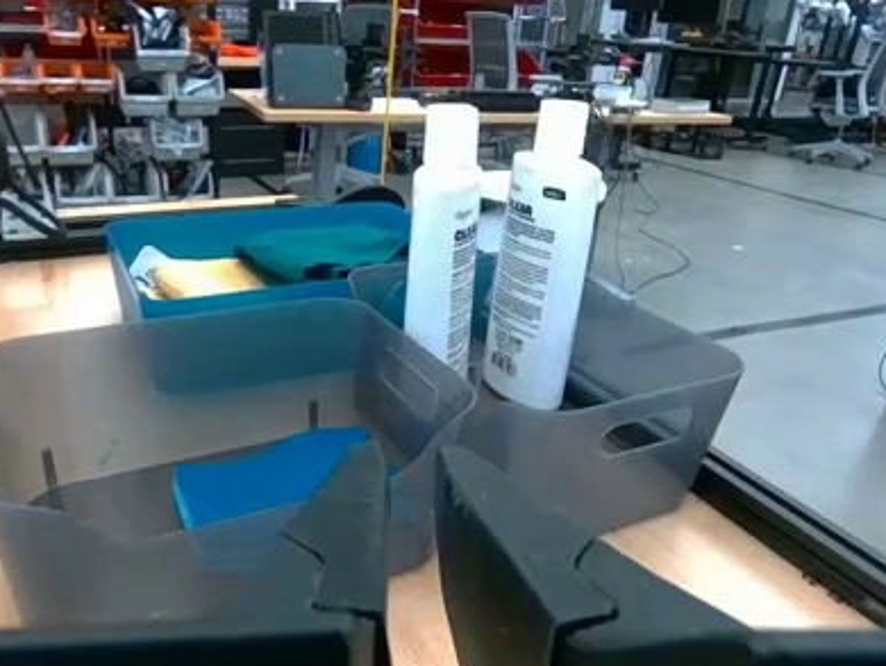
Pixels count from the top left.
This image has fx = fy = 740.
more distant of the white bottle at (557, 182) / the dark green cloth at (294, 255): the dark green cloth
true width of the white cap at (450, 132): 2.7 centimeters
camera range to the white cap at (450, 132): 36.5 centimeters
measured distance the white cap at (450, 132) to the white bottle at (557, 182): 7.8 centimeters
